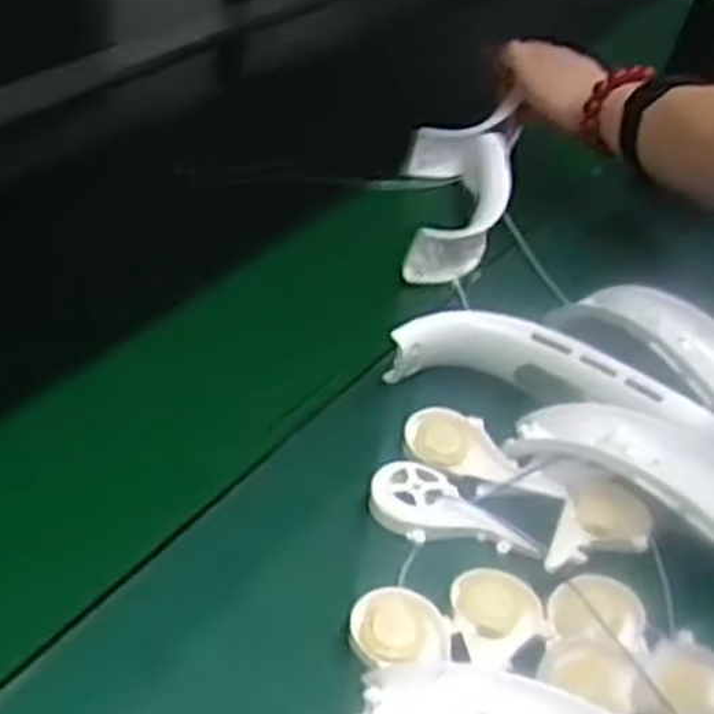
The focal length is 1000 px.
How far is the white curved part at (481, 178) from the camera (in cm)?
79.0
